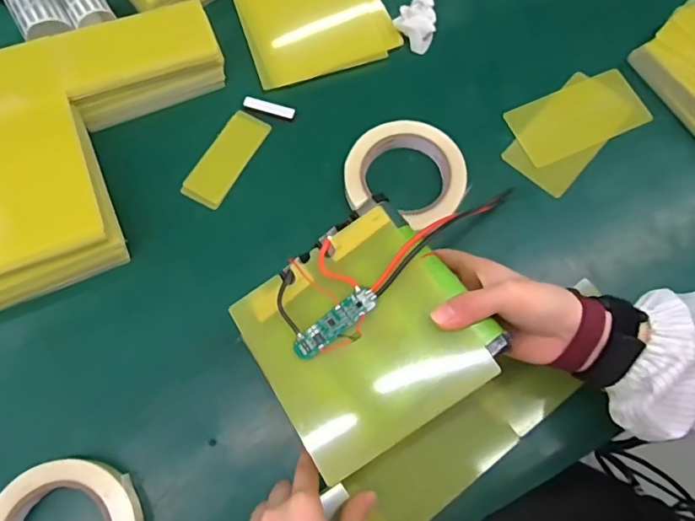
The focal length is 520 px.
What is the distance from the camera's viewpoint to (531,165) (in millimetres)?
504

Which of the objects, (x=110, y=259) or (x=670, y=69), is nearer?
(x=110, y=259)

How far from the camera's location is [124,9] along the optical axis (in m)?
0.57

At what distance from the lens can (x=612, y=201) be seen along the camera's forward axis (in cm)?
48.7

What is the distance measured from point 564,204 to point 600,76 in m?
0.15

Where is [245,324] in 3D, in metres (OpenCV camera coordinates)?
(-0.073, 0.045, 0.369)

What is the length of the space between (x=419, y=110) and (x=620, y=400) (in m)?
0.32

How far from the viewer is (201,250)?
0.47 m

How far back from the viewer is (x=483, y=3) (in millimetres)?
558

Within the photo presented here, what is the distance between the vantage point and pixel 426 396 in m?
0.34

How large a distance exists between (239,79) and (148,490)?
0.39 metres

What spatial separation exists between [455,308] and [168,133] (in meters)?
0.34

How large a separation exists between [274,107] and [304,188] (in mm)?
92

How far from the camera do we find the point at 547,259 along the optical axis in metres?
0.48

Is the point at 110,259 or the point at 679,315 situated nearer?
the point at 679,315

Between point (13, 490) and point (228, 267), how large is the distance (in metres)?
0.23

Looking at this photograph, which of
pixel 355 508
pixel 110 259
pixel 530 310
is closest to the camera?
pixel 530 310

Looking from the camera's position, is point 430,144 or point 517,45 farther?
point 517,45

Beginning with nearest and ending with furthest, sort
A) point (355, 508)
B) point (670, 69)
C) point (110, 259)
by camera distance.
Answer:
point (355, 508), point (110, 259), point (670, 69)

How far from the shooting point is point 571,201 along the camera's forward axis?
49.2cm

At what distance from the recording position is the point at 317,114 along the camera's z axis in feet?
1.68

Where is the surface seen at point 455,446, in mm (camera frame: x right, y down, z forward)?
(88, 153, 425)

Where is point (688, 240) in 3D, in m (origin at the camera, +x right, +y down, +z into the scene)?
(0.317, -0.018, 0.480)
